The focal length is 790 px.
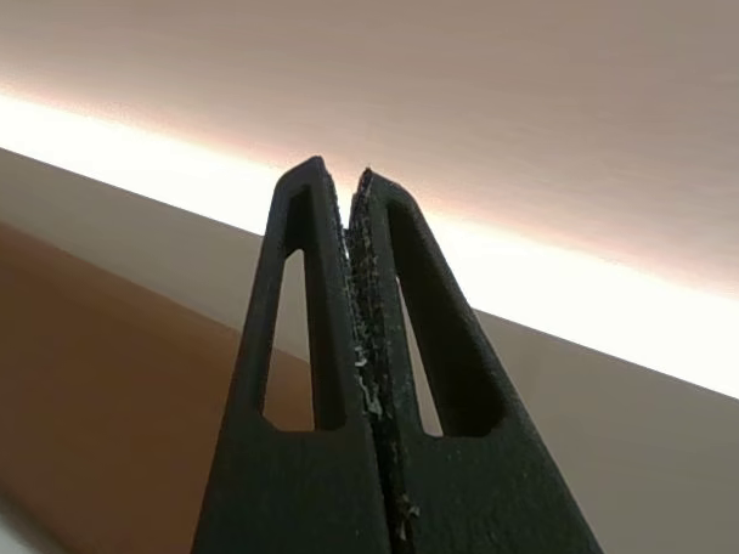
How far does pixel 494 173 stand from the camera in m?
0.876

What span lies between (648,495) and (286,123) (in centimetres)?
59.1

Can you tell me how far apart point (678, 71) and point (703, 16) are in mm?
57

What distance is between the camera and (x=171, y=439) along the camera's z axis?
86.1cm

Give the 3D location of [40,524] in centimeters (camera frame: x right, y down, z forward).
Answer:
(-37.6, 28.2, 87.5)

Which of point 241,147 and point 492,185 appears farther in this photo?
point 241,147

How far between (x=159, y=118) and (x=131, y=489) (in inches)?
20.46

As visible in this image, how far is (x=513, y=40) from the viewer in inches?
34.34

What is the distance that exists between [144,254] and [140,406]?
0.208 m

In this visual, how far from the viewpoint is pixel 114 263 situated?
100.8 cm

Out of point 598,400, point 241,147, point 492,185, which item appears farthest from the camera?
point 241,147

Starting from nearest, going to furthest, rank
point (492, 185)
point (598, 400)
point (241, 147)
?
point (598, 400) → point (492, 185) → point (241, 147)

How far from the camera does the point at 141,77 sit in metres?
1.110

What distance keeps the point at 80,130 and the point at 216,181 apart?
11.48 inches

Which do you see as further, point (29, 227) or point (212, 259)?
point (29, 227)

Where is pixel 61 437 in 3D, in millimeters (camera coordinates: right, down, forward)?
(-369, 192, 914)

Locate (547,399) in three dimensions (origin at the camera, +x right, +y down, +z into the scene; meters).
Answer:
(0.169, 0.117, 0.787)

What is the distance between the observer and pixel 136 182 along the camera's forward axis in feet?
3.518

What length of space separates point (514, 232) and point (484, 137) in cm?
11.2

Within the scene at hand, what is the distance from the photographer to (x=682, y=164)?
0.791 metres

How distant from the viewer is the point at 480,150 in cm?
88.4

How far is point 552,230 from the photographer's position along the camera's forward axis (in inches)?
33.27

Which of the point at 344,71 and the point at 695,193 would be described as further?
the point at 344,71
